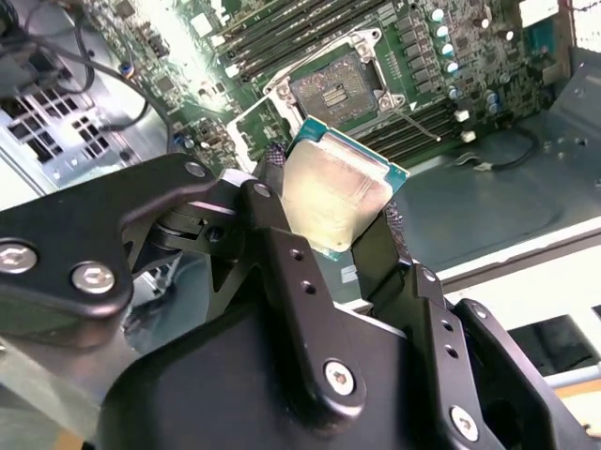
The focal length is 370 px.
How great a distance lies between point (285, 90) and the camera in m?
0.302

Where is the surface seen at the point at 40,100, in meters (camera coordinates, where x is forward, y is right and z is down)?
(0.290, -0.203, -0.097)

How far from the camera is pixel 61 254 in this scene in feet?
0.204

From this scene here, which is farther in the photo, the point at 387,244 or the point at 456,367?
the point at 387,244

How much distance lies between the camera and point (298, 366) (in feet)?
0.203

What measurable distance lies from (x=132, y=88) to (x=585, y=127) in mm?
327

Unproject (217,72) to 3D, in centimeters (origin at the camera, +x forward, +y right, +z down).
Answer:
(30.2, -6.6, -12.3)

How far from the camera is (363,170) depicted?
0.137 meters

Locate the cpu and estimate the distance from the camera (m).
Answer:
(338, 192), 0.143 m

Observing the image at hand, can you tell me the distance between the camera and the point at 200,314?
320 mm

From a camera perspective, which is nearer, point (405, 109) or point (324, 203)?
point (324, 203)

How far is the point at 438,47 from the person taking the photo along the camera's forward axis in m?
0.285

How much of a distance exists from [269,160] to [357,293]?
149mm

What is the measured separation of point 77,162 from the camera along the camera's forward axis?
0.301m

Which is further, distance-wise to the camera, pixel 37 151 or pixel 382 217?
pixel 37 151

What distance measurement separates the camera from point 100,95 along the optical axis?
0.328 meters

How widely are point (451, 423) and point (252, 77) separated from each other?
0.287m

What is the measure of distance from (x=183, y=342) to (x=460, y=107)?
30.0cm
